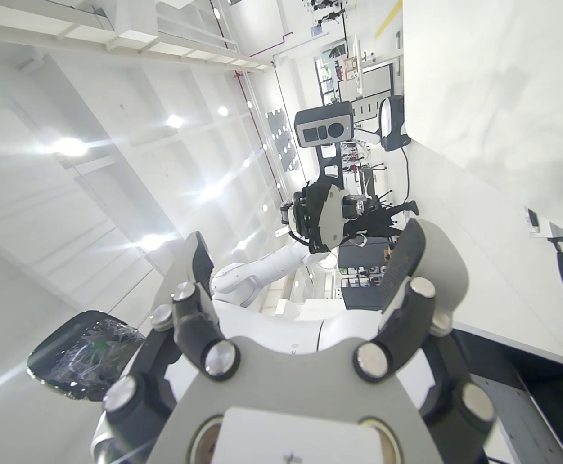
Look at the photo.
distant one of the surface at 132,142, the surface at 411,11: the surface at 132,142
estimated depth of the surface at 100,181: 3.13 m
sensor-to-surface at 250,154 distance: 6.46 m
